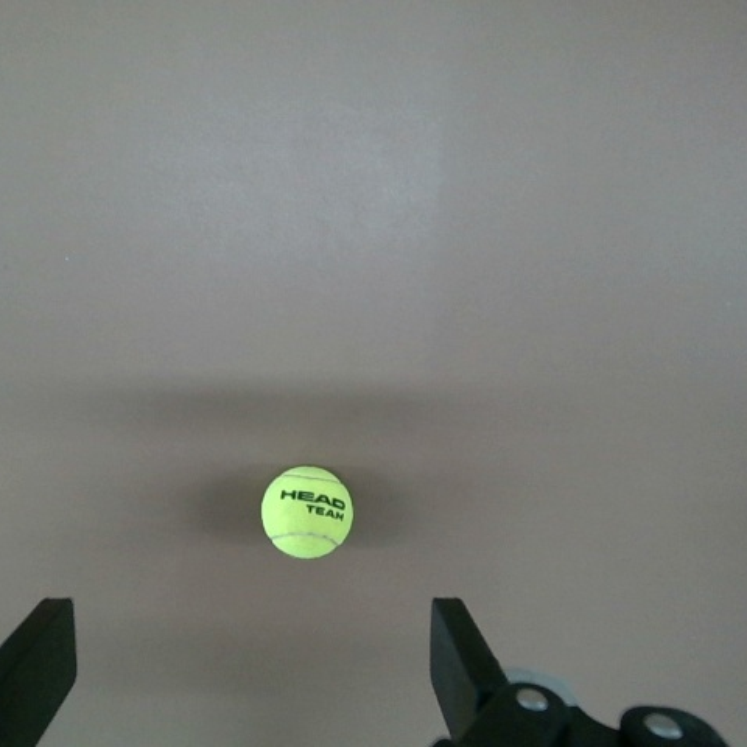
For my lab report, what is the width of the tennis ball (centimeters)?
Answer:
I'd put it at 6.4 cm.
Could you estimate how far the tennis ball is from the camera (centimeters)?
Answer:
That's 41.4 cm.
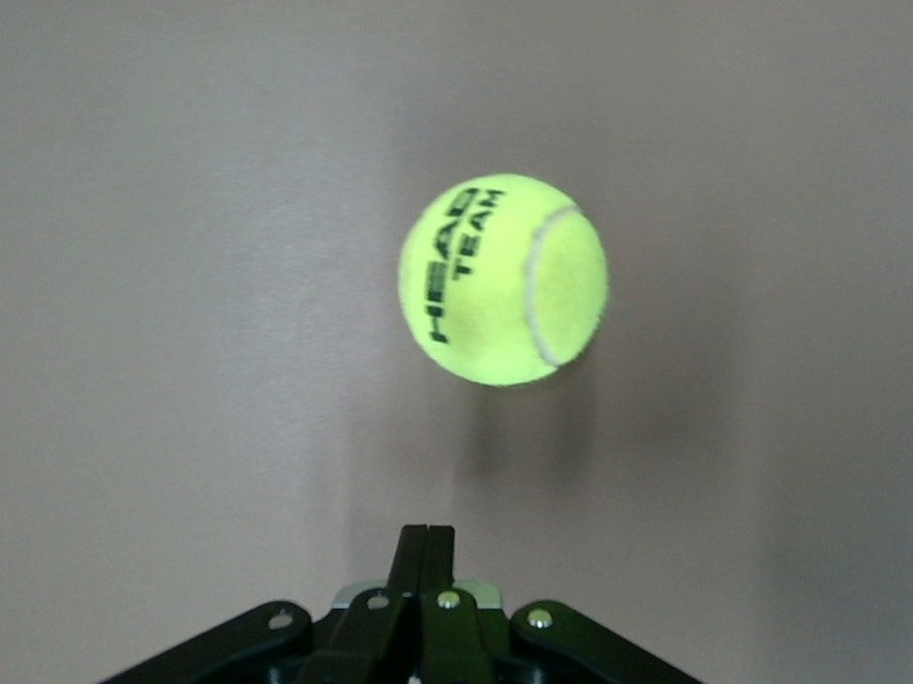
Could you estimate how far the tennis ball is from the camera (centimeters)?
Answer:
That's 15.1 cm.
